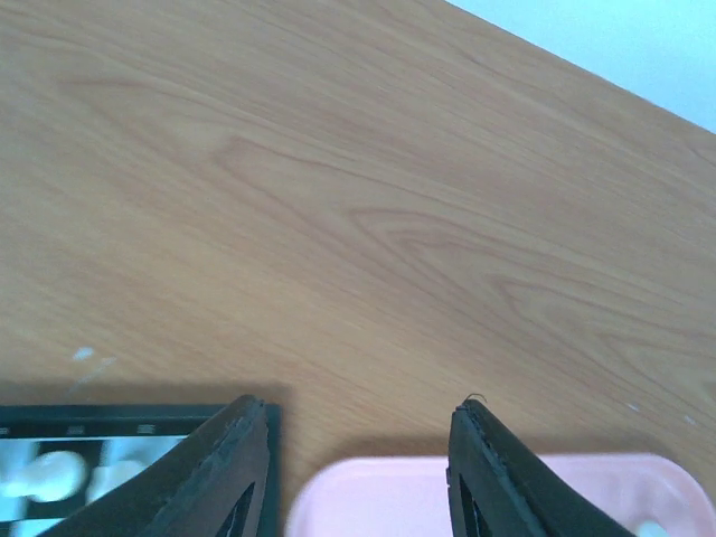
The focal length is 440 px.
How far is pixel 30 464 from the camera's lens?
19.3 cm

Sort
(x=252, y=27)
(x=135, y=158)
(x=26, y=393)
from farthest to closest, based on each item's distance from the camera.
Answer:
(x=252, y=27) > (x=135, y=158) > (x=26, y=393)

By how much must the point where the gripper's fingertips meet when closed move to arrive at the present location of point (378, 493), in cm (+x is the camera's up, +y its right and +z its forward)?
(-8.0, 0.9, 12.5)

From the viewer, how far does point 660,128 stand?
0.322 meters

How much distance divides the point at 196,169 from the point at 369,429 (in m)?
0.182

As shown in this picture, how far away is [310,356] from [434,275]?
87 millimetres

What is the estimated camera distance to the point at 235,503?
7.7 centimetres

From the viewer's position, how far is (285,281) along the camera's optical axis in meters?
0.251

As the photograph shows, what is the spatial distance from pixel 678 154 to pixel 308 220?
0.901 ft

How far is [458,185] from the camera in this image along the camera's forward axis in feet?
0.935

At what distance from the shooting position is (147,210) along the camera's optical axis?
25.3cm

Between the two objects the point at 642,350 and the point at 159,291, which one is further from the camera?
the point at 642,350

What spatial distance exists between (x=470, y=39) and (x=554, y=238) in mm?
163

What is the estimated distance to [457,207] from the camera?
0.280 meters

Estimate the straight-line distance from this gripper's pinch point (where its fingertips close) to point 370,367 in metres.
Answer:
0.148

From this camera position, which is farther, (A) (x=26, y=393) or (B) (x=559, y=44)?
(B) (x=559, y=44)

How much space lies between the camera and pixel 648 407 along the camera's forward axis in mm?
255

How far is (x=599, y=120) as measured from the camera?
317 mm

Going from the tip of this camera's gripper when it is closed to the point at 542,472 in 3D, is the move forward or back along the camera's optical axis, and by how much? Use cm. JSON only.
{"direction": "back", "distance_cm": 3.4}

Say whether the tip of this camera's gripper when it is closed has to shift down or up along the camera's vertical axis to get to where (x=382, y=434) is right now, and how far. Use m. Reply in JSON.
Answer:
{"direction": "down", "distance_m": 0.055}

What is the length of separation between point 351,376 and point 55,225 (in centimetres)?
18.6

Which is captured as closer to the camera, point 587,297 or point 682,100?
point 587,297

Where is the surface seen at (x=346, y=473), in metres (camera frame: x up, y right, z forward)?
(-0.103, -0.006, 0.219)

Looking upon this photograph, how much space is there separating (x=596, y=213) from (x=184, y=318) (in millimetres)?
269

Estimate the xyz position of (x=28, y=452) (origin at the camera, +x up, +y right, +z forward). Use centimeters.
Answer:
(-8.3, -14.7, 19.4)

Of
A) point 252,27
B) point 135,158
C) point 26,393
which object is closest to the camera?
point 26,393

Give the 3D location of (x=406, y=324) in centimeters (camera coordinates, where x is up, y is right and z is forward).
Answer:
(-3.3, 2.8, 25.2)
